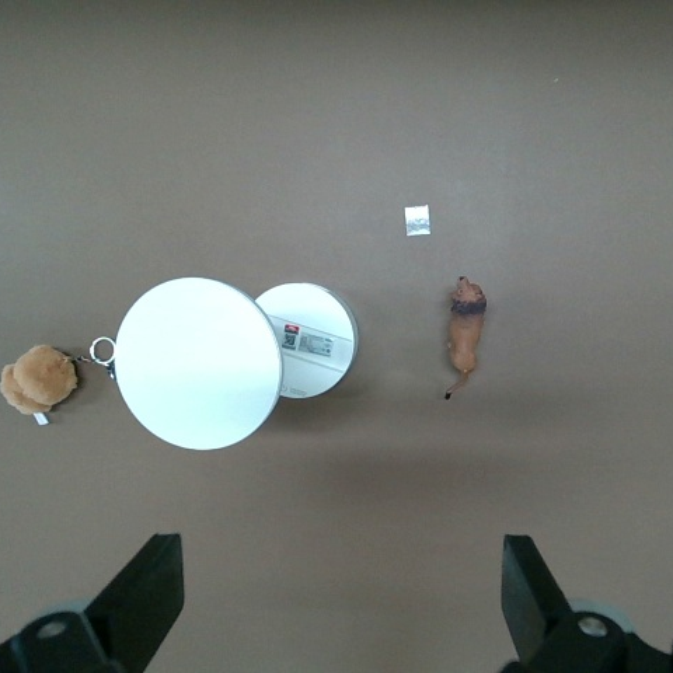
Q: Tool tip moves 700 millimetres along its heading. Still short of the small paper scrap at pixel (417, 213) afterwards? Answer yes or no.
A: No
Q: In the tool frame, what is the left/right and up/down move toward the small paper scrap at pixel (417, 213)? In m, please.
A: right 0.049, up 0.159
